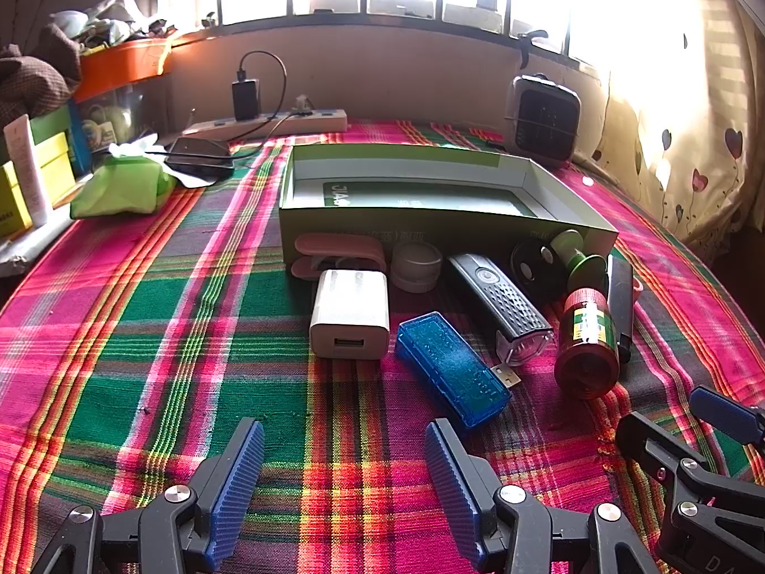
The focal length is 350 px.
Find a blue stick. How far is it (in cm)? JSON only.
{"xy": [449, 369], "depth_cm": 13.1}
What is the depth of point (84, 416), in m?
0.125
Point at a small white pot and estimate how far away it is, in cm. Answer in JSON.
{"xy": [416, 266], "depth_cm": 17.5}
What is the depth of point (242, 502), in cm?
8.7
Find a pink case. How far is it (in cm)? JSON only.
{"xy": [339, 253], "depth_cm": 17.3}
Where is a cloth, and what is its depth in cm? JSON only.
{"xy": [120, 349], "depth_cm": 15.4}
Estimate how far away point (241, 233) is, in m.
0.230
